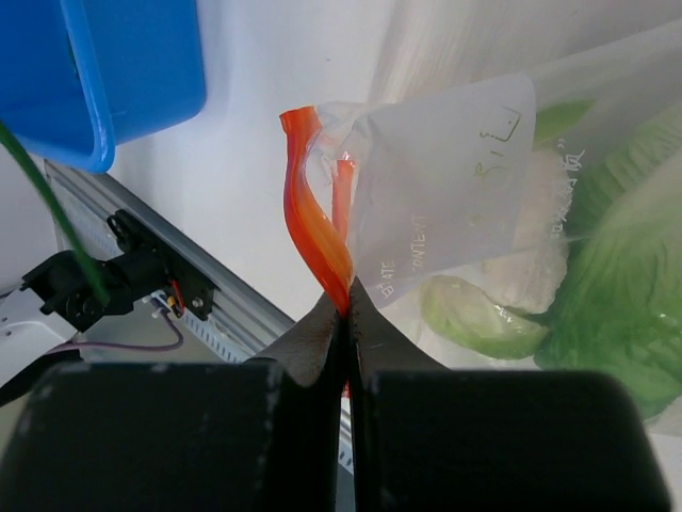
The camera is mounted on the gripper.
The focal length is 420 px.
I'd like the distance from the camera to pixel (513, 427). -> 3.1 centimeters
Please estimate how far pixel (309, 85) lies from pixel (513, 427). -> 34.6 centimeters
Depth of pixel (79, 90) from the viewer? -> 51.9 centimeters
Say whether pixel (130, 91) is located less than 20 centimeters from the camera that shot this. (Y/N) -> N
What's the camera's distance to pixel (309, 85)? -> 34.7 centimeters
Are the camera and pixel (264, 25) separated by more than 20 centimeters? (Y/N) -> Y
